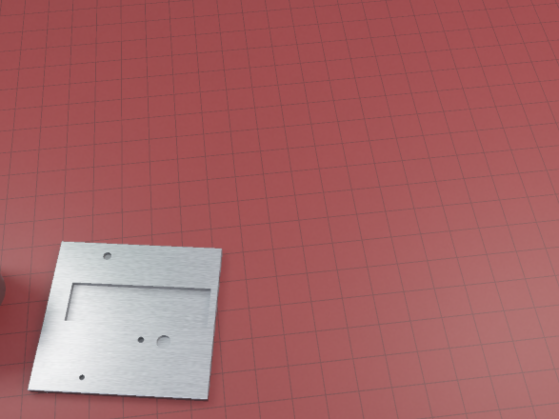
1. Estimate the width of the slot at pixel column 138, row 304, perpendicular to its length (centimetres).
Approximately 3.6 cm.
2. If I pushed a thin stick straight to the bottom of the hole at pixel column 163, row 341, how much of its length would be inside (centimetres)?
Approximately 0.4 cm.
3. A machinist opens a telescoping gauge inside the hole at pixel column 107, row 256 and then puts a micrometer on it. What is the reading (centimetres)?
Approximately 0.8 cm.
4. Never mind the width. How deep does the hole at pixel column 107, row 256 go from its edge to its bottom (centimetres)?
Approximately 0.5 cm.
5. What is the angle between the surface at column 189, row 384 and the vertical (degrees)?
Approximately 90 degrees.
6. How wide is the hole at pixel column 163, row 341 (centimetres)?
Approximately 1.2 cm.
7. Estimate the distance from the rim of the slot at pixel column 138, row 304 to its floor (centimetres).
Approximately 0.6 cm.
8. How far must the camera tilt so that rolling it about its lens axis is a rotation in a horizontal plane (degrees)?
Approximately 30 degrees.
